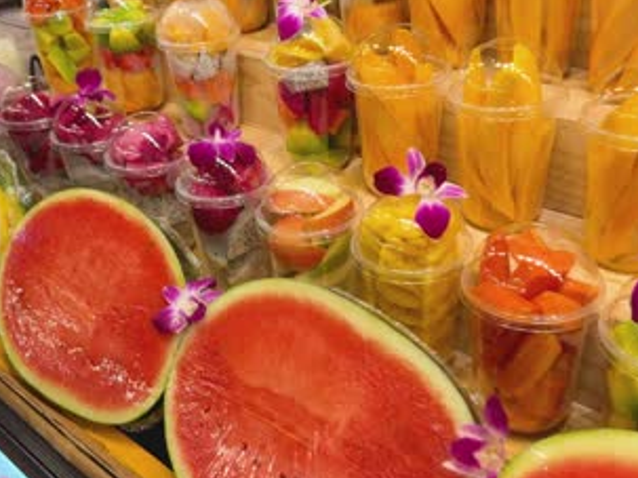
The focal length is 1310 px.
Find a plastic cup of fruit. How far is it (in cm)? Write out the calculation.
Position in the image: (529, 321)
Endpoints: (529, 226), (529, 434)
Size in the image = 434 - 226 = 208 px
Real size ≈ 15.0 cm
Distance from the camera = focal length · real size / size in the image = 1310 · 15.0 / 208 = 94.5 cm
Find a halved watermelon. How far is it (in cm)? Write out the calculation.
Position in the image: (87, 304)
Endpoints: (70, 190), (106, 422)
Size in the image = √((106 - 70)² + (422 - 190)²) = 235 px
Real size ≈ 19.6 cm
Distance from the camera = focal length · real size / size in the image = 1310 · 19.6 / 235 = 109.3 cm
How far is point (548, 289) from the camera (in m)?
0.929
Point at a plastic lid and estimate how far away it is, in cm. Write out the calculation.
Position in the image: (531, 279)
Endpoints: (464, 268), (603, 289)
Size in the image = √((603 - 464)² + (289 - 268)²) = 141 px
Real size ≈ 10.1 cm
Distance from the camera = focal length · real size / size in the image = 1310 · 10.1 / 141 = 93.8 cm
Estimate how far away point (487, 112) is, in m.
1.041
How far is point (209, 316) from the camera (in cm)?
98.3
